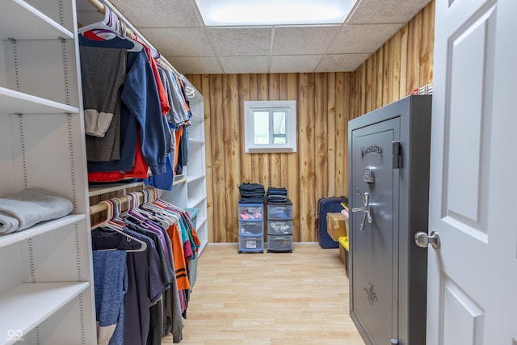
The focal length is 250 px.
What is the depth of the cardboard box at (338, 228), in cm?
272.9
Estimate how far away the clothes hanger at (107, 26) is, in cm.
121.6
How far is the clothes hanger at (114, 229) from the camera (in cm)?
138.3
